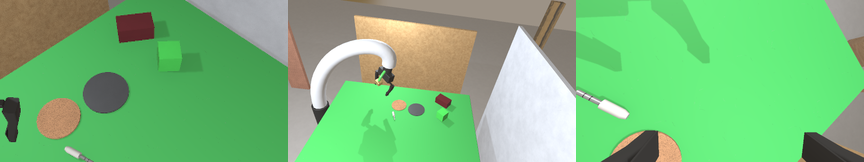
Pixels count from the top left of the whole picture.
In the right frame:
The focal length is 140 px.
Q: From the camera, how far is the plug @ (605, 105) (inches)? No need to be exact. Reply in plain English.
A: The distance from the camera to the plug @ (605, 105) is 6 inches.
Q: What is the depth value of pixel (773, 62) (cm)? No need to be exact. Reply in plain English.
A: The distance between the lens and pixel (773, 62) is 24 centimeters.
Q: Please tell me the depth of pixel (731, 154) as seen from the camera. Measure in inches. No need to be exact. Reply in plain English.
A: The distance from the camera to pixel (731, 154) is 9 inches.
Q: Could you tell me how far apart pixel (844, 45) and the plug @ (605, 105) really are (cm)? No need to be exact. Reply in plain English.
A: In the real scene, pixel (844, 45) and the plug @ (605, 105) are separated by 41 centimeters, point to point.
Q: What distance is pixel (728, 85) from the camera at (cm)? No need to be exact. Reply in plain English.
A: Pixel (728, 85) sits 22 centimeters from the camera.
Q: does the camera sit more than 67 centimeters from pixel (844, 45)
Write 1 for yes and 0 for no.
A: 0
